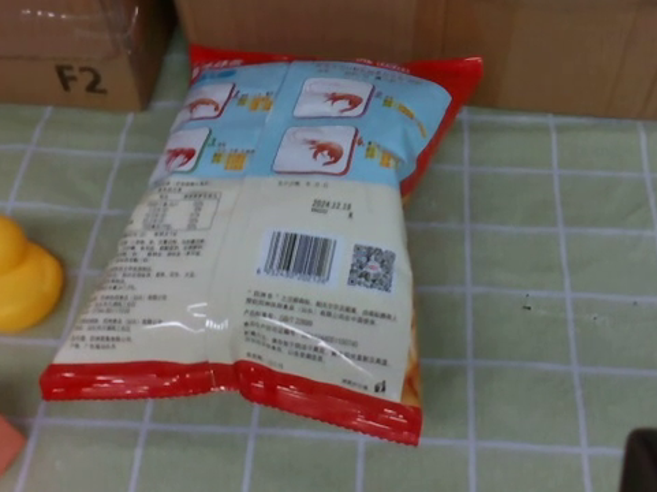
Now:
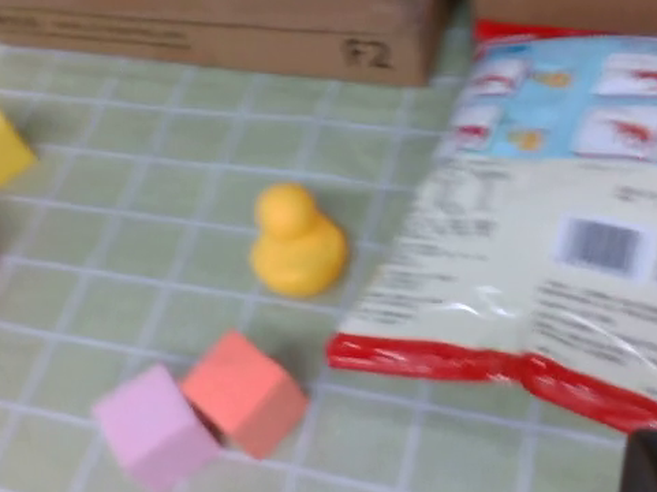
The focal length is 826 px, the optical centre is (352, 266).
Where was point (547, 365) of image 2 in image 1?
[256, 370]
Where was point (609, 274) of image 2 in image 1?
[307, 280]
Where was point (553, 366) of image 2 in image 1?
[262, 371]
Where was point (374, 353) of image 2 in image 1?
[91, 380]
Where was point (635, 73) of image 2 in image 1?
[329, 95]
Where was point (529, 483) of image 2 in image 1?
[253, 487]
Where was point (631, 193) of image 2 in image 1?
[325, 205]
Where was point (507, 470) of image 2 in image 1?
[232, 478]
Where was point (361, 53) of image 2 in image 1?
[73, 79]
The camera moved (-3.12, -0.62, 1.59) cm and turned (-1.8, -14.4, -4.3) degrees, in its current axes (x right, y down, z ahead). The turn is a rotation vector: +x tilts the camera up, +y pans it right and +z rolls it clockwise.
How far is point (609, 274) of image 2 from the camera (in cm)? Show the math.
Same point in image 1: (307, 280)
Lens distortion: small
Without the rotation = (307, 280) rotated by (1.8, 14.4, 4.3) degrees = (517, 258)
Disparity in x = 517 − 609 = -92 px
Pixels from centre = 517 − 352 = 165 px
Depth = (focal length × move right − pixels from centre × move ahead) / disparity = (826 × (-3.12) − 165 × 1.59) / (-92) = (-2577.12 − 262.35) / (-92) = -2839.47 / (-92) = 30.9 cm
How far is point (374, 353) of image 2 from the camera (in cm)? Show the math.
Same point in image 1: (91, 380)
Lens distortion: small
Without the rotation = (91, 380) rotated by (1.8, 14.4, 4.3) degrees = (301, 338)
Disparity in x = 301 − 374 = -73 px
Pixels from centre = 301 − 352 = -51 px
Depth = (focal length × move right − pixels from centre × move ahead) / disparity = (826 × (-3.12) − (-51) × 1.59) / (-73) = (-2577.12 − (-81.09)) / (-73) = -2496.03 / (-73) = 34.2 cm
